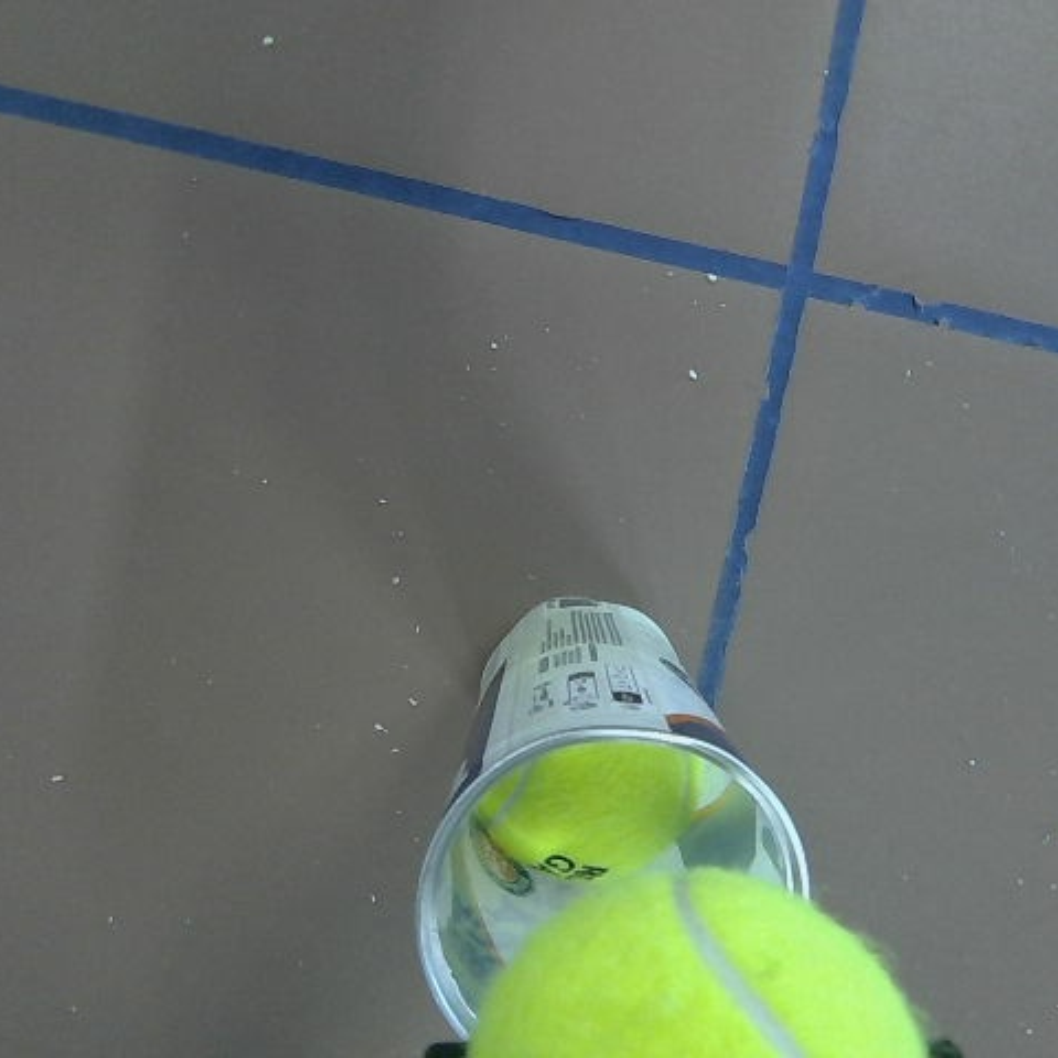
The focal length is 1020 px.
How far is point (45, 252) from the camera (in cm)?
38.2
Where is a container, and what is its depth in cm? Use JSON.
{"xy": [578, 684], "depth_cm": 24.9}
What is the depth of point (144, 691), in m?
0.40
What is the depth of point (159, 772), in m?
0.40
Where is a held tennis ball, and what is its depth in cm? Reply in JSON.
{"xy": [697, 973], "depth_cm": 14.6}
